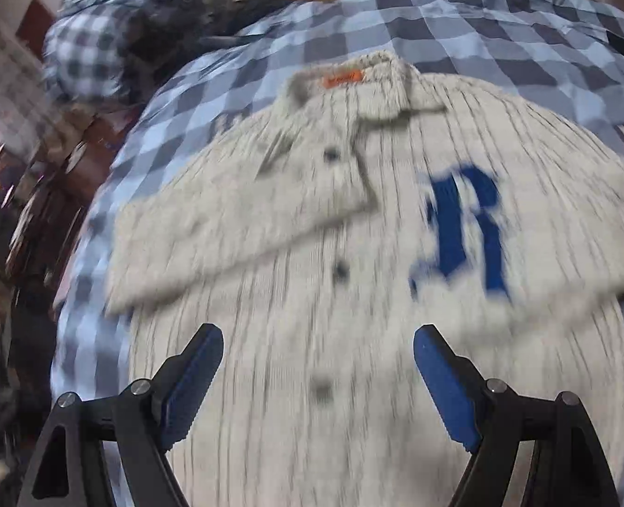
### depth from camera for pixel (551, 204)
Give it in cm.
16.6 centimetres

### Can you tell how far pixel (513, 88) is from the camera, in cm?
24.0 centimetres

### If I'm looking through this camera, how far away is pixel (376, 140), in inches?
10.4 inches

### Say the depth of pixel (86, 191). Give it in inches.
61.3 inches

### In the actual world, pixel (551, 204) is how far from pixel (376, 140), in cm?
17.5 centimetres

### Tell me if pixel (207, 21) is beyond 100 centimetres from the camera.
no

